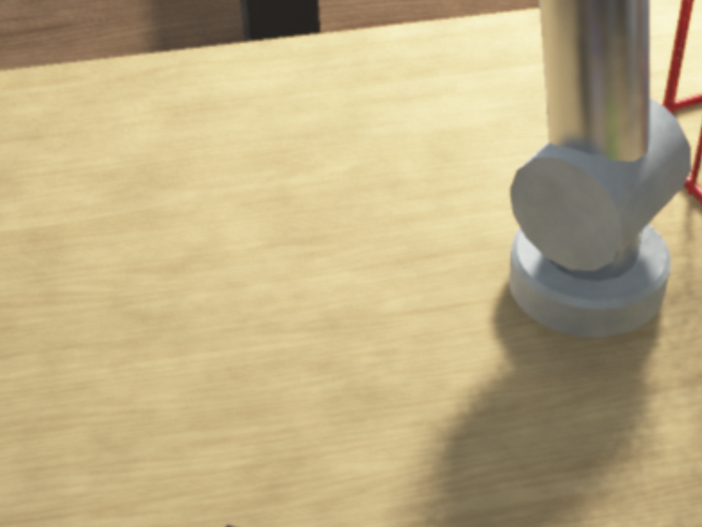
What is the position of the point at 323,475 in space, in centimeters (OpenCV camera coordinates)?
(-1.7, 13.1, 72.5)

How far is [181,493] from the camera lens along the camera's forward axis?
0.719m

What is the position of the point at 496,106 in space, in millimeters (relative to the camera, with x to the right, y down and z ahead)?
(125, -134, 1014)

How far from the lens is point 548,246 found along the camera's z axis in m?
0.779

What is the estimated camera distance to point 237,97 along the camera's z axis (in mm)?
1037

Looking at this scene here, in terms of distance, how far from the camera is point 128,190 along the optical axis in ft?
3.098

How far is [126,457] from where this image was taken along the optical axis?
742 millimetres

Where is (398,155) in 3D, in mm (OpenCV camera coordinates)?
(39, -88, 968)

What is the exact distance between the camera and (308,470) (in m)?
0.729

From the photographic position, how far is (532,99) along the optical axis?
1021 mm

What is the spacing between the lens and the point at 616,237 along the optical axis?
0.735m

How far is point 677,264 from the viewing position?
85.8cm
